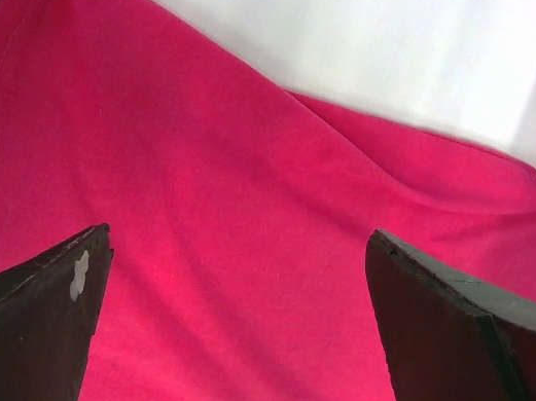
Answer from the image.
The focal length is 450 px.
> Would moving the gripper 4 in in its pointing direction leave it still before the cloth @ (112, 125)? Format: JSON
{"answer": false}
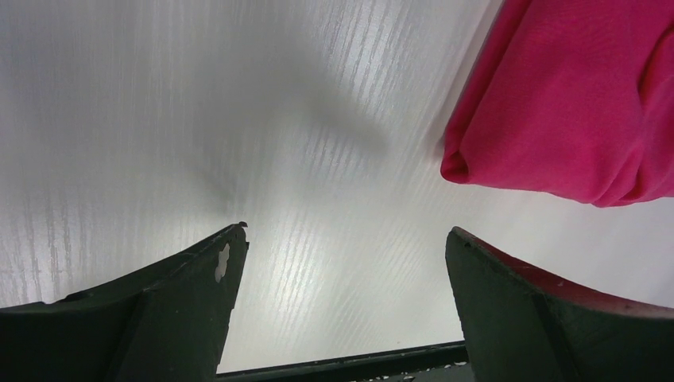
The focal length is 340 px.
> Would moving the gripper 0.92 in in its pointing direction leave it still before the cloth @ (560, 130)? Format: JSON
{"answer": true}
